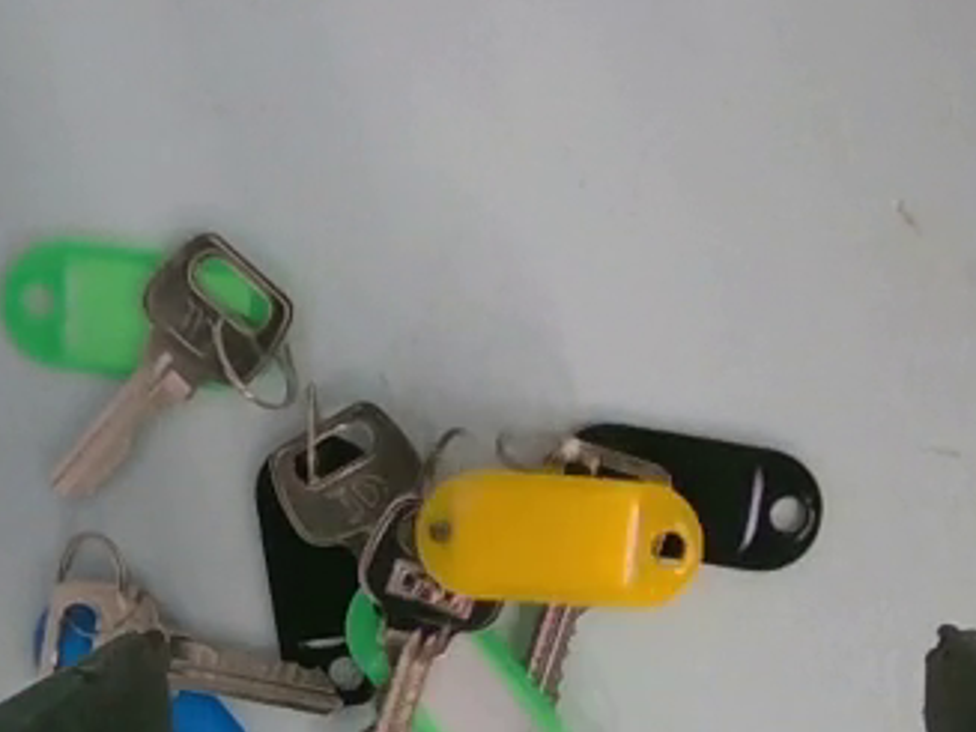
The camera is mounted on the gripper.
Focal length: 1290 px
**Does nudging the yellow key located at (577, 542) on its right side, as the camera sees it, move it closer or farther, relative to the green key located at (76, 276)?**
closer

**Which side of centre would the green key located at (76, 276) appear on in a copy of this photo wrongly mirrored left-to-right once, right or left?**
right

